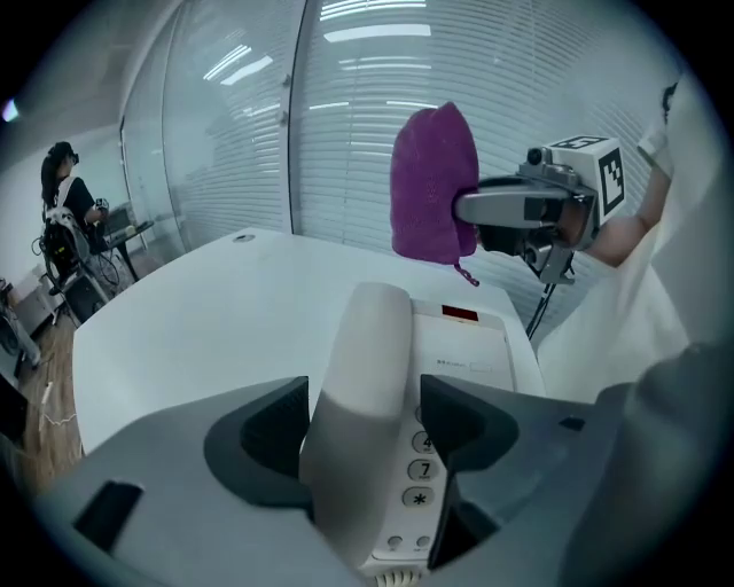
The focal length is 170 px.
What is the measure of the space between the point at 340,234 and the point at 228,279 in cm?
29.9

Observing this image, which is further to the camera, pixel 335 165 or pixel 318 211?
pixel 318 211

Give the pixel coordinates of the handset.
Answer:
(369, 333)

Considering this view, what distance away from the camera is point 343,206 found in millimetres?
423

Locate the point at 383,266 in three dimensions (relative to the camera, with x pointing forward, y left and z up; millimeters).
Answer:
(376, -40, 56)

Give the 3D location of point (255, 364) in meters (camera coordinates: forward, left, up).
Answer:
(0.161, 0.118, -0.077)

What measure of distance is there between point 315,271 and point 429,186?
265 millimetres

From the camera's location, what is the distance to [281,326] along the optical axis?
0.210 meters

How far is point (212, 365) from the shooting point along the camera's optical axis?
0.480 ft

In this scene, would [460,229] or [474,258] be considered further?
[474,258]

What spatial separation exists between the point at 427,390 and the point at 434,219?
0.393 ft

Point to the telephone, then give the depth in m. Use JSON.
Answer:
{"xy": [470, 344], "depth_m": 0.131}

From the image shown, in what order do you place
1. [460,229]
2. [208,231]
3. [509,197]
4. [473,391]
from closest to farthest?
[473,391] → [509,197] → [460,229] → [208,231]

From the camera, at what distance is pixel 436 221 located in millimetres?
127

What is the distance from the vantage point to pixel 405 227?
5.31 inches

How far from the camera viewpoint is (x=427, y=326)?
14.2 cm

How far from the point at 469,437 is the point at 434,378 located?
33mm

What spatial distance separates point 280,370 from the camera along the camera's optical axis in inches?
6.33

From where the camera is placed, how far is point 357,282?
31.4 cm
